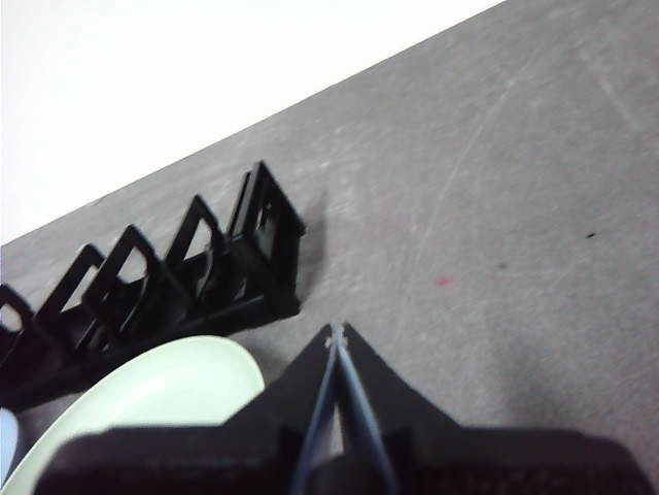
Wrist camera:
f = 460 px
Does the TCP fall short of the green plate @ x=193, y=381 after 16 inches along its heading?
No
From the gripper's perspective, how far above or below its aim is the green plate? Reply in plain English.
About 5.5 inches down.
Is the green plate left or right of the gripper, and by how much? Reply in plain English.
It's 4.1 inches to the left.
